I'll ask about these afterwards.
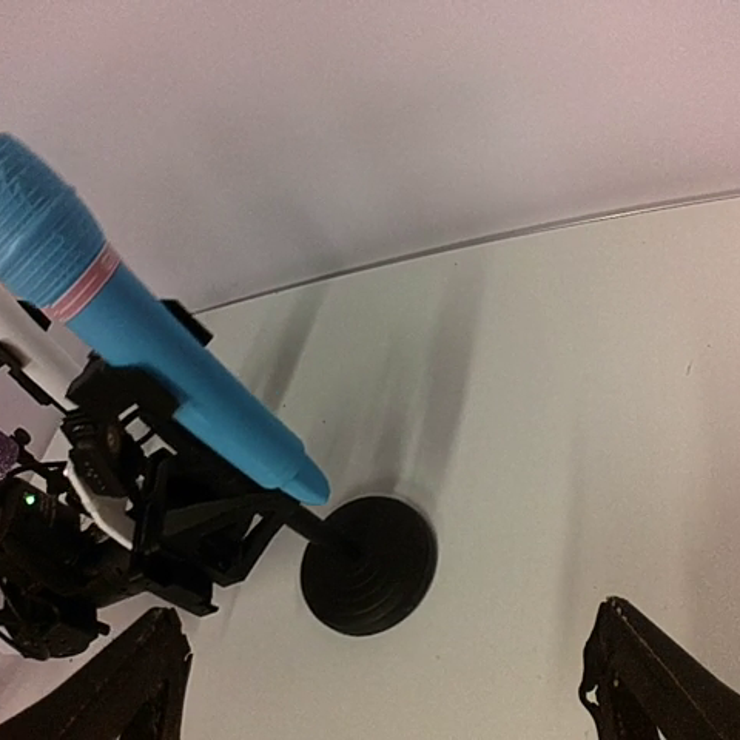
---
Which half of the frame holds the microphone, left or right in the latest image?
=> left
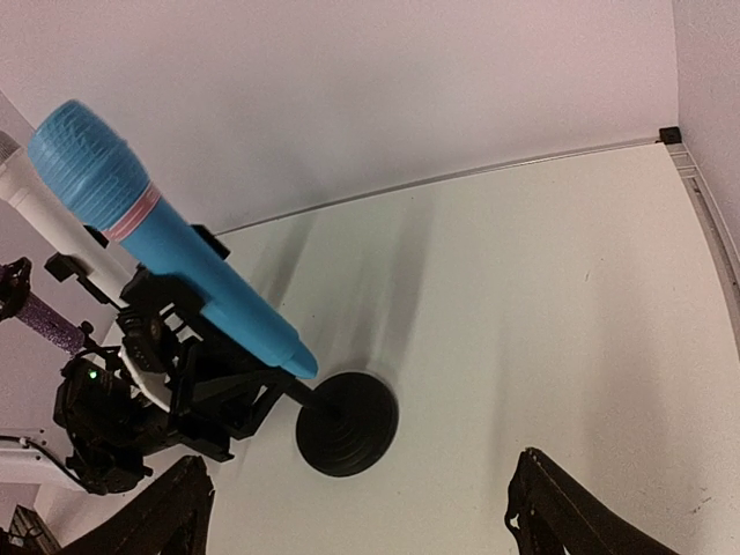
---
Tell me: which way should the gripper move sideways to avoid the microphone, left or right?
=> right
